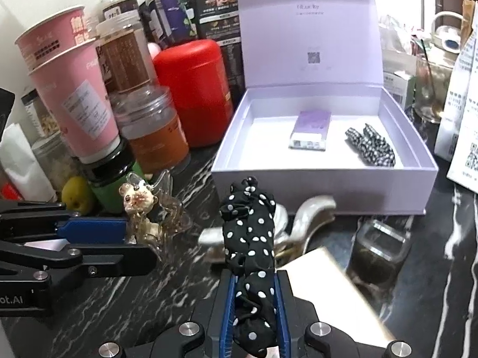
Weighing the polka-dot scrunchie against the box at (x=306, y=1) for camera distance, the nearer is the polka-dot scrunchie.
